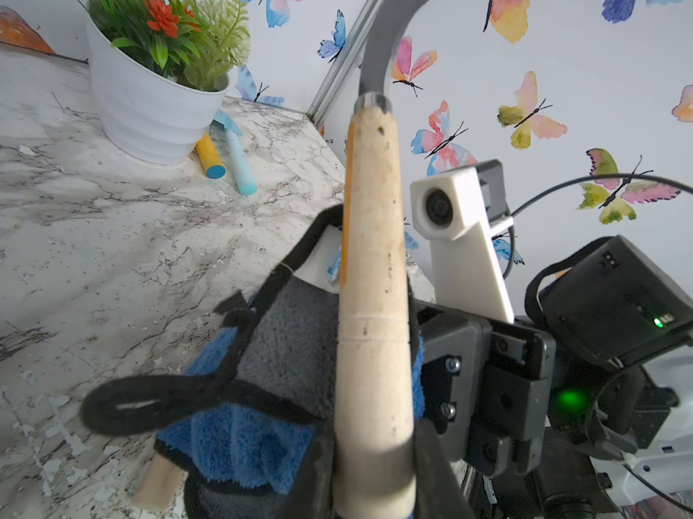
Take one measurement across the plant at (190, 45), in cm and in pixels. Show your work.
Physical size ≈ 13.1 cm
Opposite edges: (112, 45), (249, 45)
Size in the image = 249 - 112 = 137 px
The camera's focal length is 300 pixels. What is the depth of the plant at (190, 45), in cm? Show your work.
Depth = focal length · physical size / size in the image = 300 · 13.1 / 137 = 28.7 cm
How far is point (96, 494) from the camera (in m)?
0.194
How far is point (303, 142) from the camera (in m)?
0.631
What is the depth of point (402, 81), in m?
0.638
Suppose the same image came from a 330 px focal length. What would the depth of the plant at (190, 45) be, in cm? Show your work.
Depth = focal length · physical size / size in the image = 330 · 13.1 / 137 = 31.6 cm
